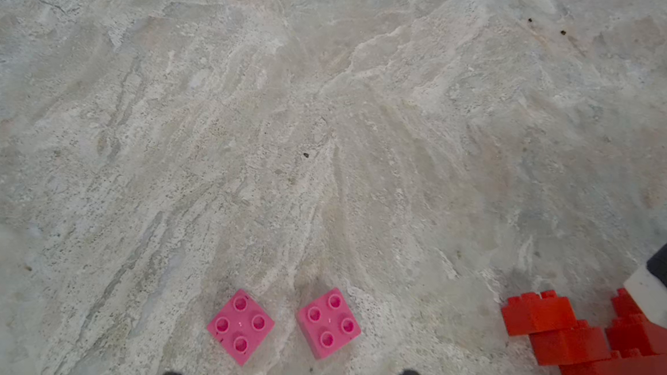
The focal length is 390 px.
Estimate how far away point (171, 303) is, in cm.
26.5
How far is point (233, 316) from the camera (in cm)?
24.8
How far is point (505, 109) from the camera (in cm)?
37.8
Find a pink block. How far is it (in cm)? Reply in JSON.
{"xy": [328, 324], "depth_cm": 25.3}
